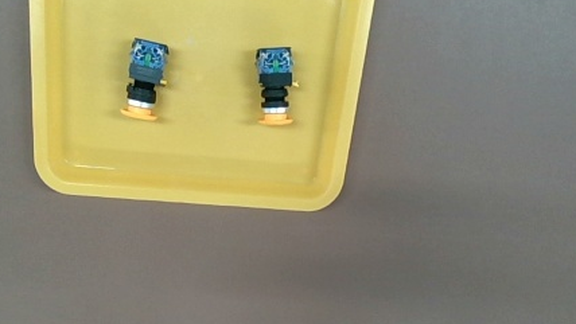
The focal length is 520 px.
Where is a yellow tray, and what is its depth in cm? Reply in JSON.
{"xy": [199, 162], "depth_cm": 58.4}
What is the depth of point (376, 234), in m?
0.62
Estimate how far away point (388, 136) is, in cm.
58.4
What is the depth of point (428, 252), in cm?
63.6
